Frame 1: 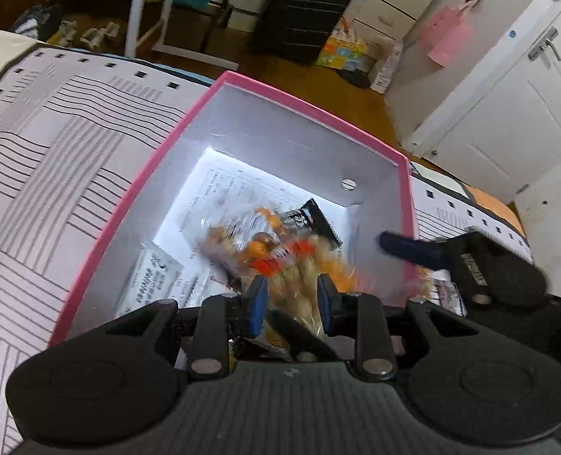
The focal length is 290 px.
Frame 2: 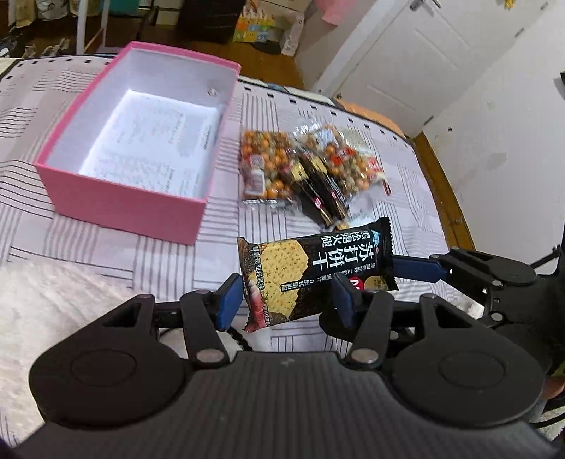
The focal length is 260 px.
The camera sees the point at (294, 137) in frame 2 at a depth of 0.446 m.
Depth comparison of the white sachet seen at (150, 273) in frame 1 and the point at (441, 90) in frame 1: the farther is the point at (441, 90) in frame 1.
